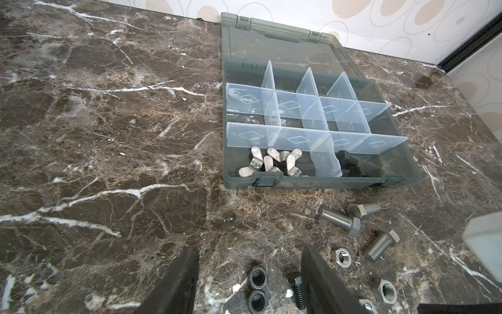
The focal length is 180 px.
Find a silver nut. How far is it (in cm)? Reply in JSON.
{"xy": [382, 287], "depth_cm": 22.7}
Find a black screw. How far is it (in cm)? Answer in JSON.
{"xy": [295, 281], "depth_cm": 19.7}
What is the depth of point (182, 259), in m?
0.09
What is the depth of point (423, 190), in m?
0.32
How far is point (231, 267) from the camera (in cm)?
20.6
